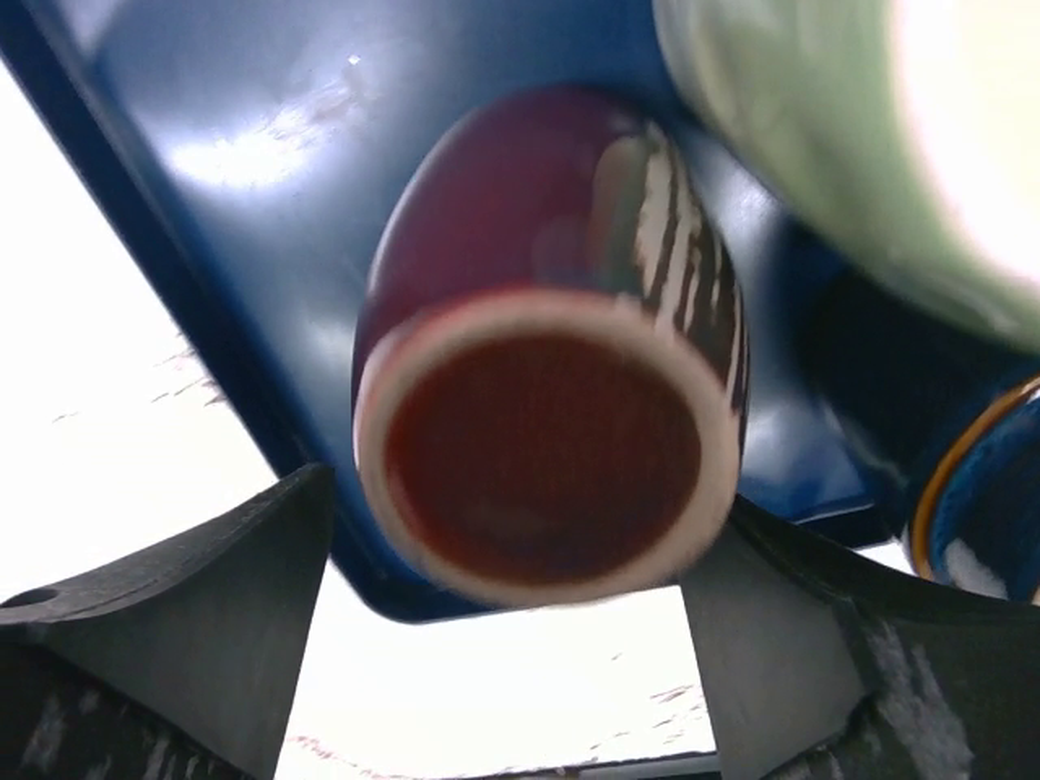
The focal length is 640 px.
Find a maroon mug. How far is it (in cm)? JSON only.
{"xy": [550, 353], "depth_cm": 8.1}
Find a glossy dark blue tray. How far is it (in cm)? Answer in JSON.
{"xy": [247, 137], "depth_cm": 13.7}
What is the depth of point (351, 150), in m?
0.137
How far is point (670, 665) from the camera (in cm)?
21.7
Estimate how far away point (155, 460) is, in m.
0.189
